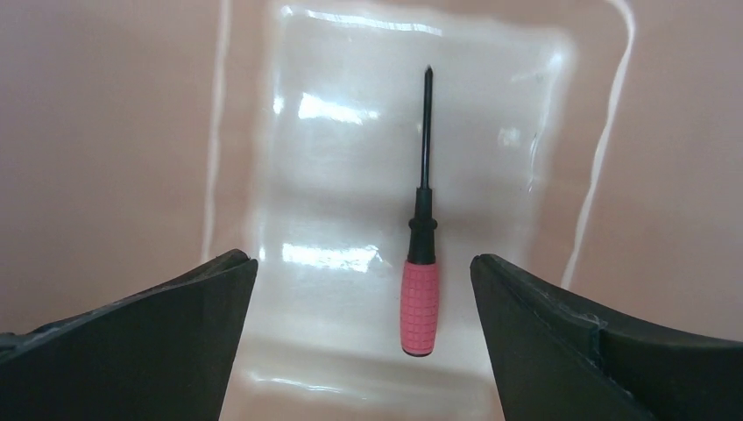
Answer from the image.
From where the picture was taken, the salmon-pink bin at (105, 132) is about 8.8 in away.
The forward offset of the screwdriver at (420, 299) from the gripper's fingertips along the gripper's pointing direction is 0.7 in.
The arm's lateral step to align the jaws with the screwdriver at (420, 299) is 1.3 in to the right.
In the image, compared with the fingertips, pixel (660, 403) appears lower.
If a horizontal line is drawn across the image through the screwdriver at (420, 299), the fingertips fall above it.
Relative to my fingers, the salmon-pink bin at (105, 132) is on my left.
